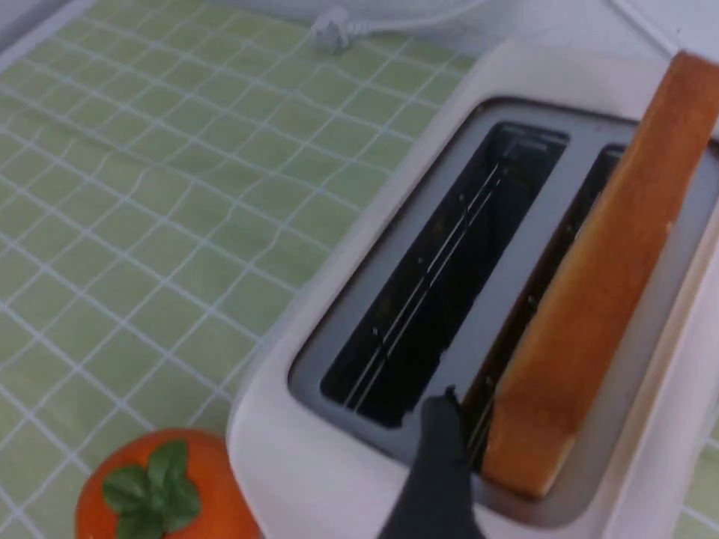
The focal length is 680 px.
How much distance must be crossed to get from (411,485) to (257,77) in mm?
604

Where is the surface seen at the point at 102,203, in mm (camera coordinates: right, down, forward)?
(-214, -55, 565)

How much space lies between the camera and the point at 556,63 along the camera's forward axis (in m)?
0.29

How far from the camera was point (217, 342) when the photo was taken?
445 millimetres

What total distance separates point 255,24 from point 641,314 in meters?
0.61

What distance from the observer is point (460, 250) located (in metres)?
0.28

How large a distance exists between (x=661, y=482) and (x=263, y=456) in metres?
0.11

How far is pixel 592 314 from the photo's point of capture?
159 mm

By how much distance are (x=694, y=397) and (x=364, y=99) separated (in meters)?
0.45

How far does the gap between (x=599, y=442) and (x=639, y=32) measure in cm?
39.0

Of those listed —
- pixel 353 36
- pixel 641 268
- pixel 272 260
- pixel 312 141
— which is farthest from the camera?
pixel 353 36

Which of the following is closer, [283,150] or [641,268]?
[641,268]

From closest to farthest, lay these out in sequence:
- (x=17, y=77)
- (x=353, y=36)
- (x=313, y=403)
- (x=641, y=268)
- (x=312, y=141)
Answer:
(x=641, y=268) → (x=313, y=403) → (x=312, y=141) → (x=353, y=36) → (x=17, y=77)

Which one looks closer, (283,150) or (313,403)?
(313,403)

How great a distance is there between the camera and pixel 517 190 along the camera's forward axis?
0.942 ft

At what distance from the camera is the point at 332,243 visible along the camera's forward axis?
483 millimetres

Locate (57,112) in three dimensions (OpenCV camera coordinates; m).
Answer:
(-0.299, -0.155, 0.673)

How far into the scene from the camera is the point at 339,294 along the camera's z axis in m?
0.23

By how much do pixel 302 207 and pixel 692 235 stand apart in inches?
13.27

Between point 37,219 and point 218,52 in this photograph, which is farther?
point 218,52

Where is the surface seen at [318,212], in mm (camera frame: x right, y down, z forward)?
(-31, -42, 507)

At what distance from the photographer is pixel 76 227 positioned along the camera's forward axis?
1.808 ft

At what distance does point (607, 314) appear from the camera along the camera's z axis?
159 millimetres
